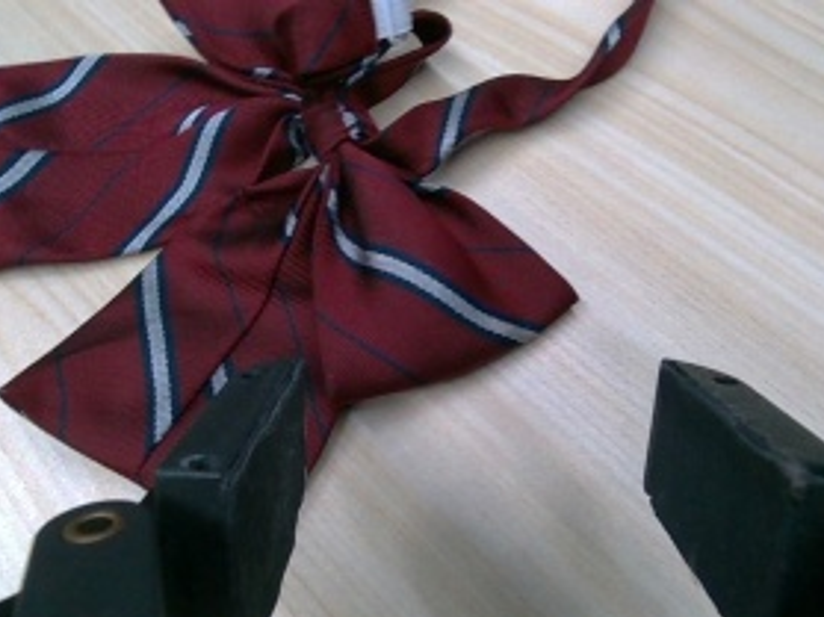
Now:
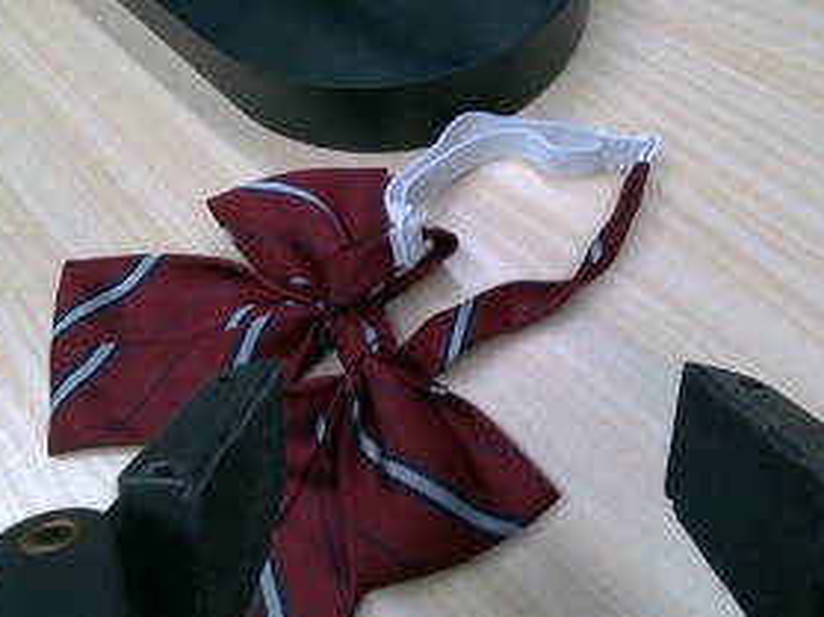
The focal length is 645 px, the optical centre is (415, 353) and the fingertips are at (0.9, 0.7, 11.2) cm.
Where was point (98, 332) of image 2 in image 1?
[26, 139]
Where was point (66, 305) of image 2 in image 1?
out of view
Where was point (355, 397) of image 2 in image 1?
[331, 187]
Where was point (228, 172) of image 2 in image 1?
out of view
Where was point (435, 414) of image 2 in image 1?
[427, 209]
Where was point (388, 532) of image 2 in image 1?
[373, 335]
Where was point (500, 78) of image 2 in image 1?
out of view
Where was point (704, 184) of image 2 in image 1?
out of view
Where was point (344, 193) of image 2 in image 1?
out of view
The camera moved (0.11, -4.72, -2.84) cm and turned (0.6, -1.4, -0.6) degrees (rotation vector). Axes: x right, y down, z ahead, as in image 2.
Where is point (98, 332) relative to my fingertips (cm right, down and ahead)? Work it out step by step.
Match in image 1: (26, 139)
Lens distortion: small
Without the rotation = (26, 139) rotated by (-0.6, 1.4, 0.6) degrees = (51, 146)
Shift in y = 146 − 332 = -186 px
Pixels from centre = 146 − 353 = -207 px
Depth = (focal length × move down − pixels from centre × move ahead) ÷ shift = (645 × (-4.72) − (-207) × (-2.84)) ÷ (-186) = (-3044.4 − 587.88) ÷ (-186) = -3632.28 ÷ (-186) = 19.5 cm
Right of the camera = (x − centre x) × depth ÷ focal length = (98 − 415) × 19.5 ÷ 645 = -9.6 cm
Down from the camera = (y − centre y) × depth ÷ focal length = (332 − 353) × 19.5 ÷ 645 = -0.6 cm
From the fingertips = (right, down, depth) − fingertips = (-9.6, -0.6, 19.5) − (0.9, 0.7, 11.2) = (-10.5, -1.3, 8.3) cm
Would the fingertips close on that exact spot? no
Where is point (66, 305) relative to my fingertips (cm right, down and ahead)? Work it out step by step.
Match in image 1: out of view, so can't triangulate
Depth ≈ 19.5 cm
Right of the camera = (x − centre x) × depth ÷ focal length = (66 − 415) × 19.5 ÷ 645 = -10.6 cm
Down from the camera = (y − centre y) × depth ÷ focal length = (305 − 353) × 19.5 ÷ 645 = -1.5 cm
From the fingertips = (right, down, depth) − fingertips = (-10.6, -1.5, 19.5) − (0.9, 0.7, 11.2) = (-11.5, -2.2, 8.3) cm
Would the fingertips close on that exact spot? no
